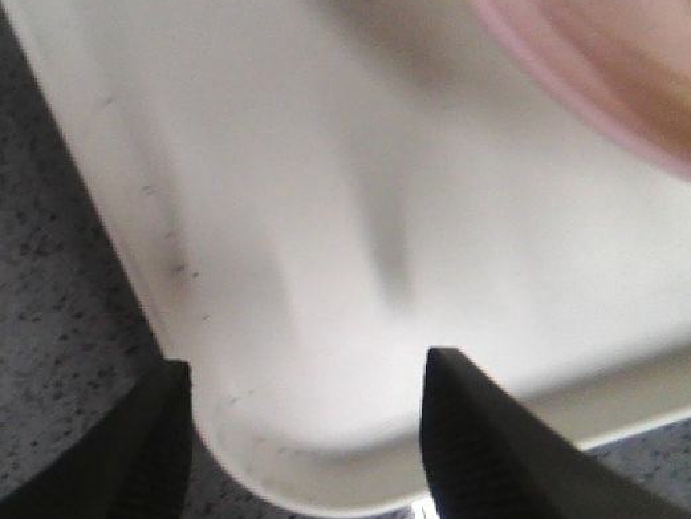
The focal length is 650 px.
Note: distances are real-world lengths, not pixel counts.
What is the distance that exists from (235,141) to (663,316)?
11.0 cm

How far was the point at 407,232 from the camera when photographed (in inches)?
6.29

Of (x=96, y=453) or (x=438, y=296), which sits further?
(x=438, y=296)

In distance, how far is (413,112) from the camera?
15.4cm

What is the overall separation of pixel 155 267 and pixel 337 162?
5.2 centimetres

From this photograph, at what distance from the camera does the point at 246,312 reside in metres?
0.164

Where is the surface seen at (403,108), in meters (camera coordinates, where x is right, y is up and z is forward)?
(0.014, 0.036, 0.154)

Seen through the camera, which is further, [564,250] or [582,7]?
[564,250]

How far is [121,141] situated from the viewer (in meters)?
0.155

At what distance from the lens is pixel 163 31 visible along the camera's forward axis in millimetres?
151

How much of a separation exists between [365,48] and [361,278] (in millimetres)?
55

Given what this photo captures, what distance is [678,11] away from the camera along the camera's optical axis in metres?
0.132

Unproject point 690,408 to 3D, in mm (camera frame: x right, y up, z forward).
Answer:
(82, -35, 166)

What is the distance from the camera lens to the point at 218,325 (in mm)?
165

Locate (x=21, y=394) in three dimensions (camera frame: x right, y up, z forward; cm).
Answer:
(-8.2, -3.4, 16.3)

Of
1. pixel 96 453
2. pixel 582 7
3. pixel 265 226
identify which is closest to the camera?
pixel 96 453

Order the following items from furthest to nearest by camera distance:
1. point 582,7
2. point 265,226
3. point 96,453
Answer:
1. point 265,226
2. point 582,7
3. point 96,453

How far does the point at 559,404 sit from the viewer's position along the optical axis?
0.167m

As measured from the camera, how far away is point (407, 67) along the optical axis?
15.2 cm

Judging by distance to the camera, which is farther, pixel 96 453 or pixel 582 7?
pixel 582 7

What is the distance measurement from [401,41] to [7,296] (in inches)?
4.46

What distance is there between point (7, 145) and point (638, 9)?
14.2 centimetres

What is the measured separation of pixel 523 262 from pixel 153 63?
0.101 metres
